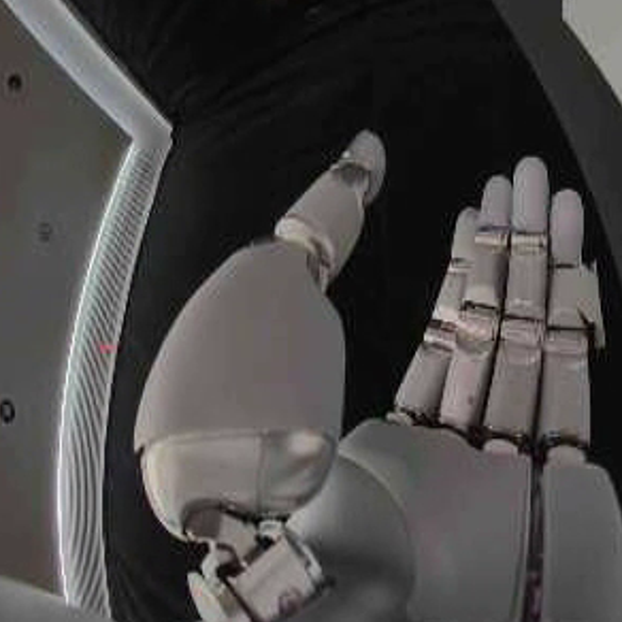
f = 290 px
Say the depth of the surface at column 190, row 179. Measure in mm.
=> 1292 mm
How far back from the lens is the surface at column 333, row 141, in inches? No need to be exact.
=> 34 in
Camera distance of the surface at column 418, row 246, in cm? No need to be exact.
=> 66 cm
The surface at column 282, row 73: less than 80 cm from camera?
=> Nope
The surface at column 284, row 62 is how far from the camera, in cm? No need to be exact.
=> 110 cm
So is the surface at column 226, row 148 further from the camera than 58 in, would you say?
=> Nope
